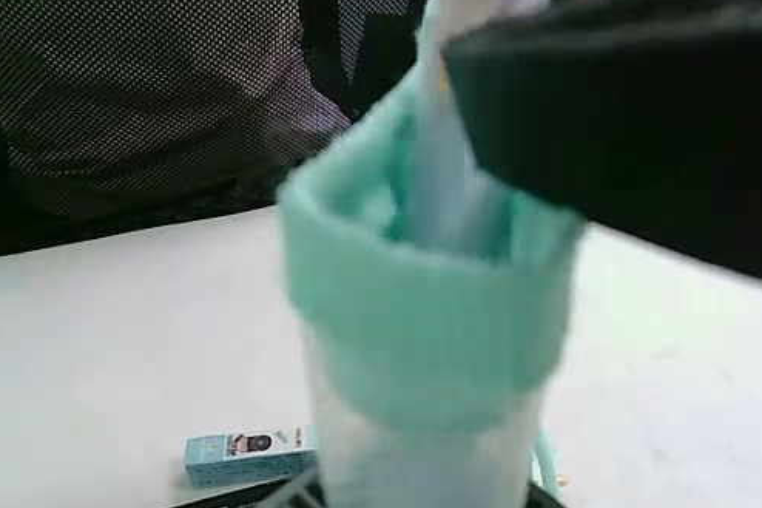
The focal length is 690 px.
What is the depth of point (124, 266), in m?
0.438
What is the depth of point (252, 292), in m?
0.421
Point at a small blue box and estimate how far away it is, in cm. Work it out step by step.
Location: (246, 456)
Edge pixels: (248, 433), (252, 481)
Apparent span = sqrt((252 - 248)**2 + (481 - 433)**2) = 48 px
Actual span ~ 2.1 cm
Distance from the camera = focal length * actual span / apparent span = 690 * 2.1 / 48 = 30.2 cm
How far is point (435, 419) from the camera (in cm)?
7.3
